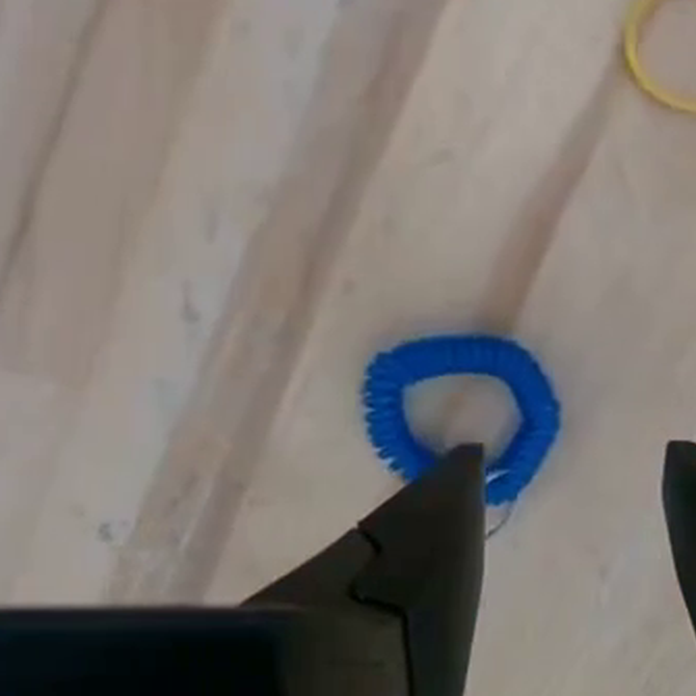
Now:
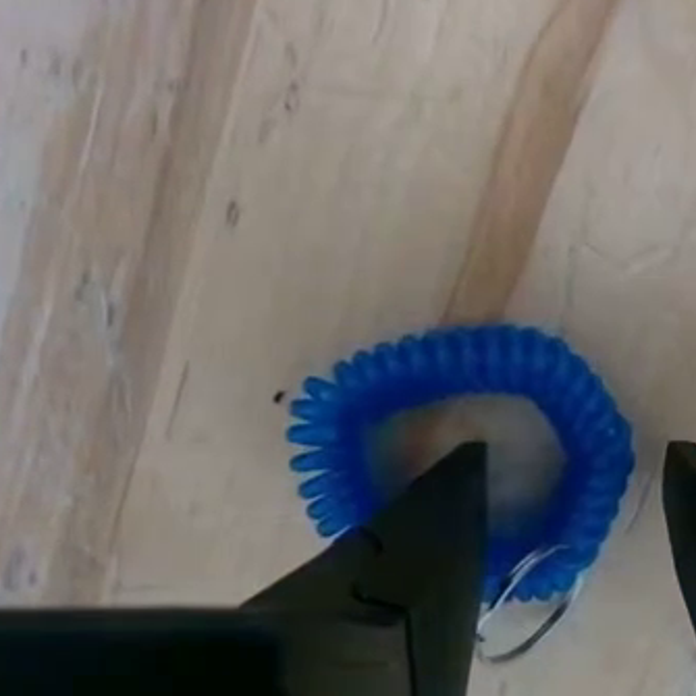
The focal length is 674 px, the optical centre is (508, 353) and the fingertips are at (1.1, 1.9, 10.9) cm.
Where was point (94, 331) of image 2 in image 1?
[261, 345]
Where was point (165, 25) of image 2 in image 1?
[323, 179]
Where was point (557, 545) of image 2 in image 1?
[509, 469]
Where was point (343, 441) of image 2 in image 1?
[394, 393]
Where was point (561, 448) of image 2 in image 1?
[520, 414]
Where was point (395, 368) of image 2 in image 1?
[432, 355]
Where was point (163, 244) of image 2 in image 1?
[306, 301]
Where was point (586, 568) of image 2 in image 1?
[526, 485]
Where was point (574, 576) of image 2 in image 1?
[518, 490]
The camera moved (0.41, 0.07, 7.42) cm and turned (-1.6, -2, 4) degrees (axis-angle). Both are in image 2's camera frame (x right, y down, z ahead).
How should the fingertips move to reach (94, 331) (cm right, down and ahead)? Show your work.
In image 1: (261, 345)
Lens distortion: small
Corrected for the turn = (261, 345) rotated by (1.6, 2, -4) degrees = (287, 343)
Parallax in x = 287 − 94 = 193 px
Pixels from centre = 287 − 508 = -221 px
Depth = (focal length × move right − pixels from centre × move ahead) ÷ parallax = (674 × 0.41 − (-221) × 7.42) ÷ 193 = (276.34 − (-1639.82)) ÷ 193 = 1916.16 ÷ 193 = 9.9 cm
Right of the camera = (x − centre x) × depth ÷ focal length = (94 − 508) × 9.9 ÷ 674 = -6.1 cm
Down from the camera = (y − centre y) × depth ÷ focal length = (331 − 353) × 9.9 ÷ 674 = -0.3 cm
From the fingertips = (right, down, depth) − fingertips = (-6.1, -0.3, 9.9) − (1.1, 1.9, 10.9) = (-7.2, -2.2, -1.0) cm
Between the fingers? no
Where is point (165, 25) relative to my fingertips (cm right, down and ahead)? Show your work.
In image 1: (323, 179)
Lens distortion: small
Corrected for the turn = (323, 179) rotated by (1.6, 2, -4) degrees = (335, 173)
Parallax in x = 335 − 165 = 170 px
Pixels from centre = 335 − 508 = -173 px
Depth = (focal length × move right − pixels from centre × move ahead) ÷ parallax = (674 × 0.41 − (-173) × 7.42) ÷ 170 = (276.34 − (-1283.66)) ÷ 170 = 1560 ÷ 170 = 9.2 cm
Right of the camera = (x − centre x) × depth ÷ focal length = (165 − 508) × 9.2 ÷ 674 = -4.7 cm
Down from the camera = (y − centre y) × depth ÷ focal length = (25 − 353) × 9.2 ÷ 674 = -4.5 cm
From the fingertips = (right, down, depth) − fingertips = (-4.7, -4.5, 9.2) − (1.1, 1.9, 10.9) = (-5.8, -6.4, -1.7) cm
Between the fingers? no
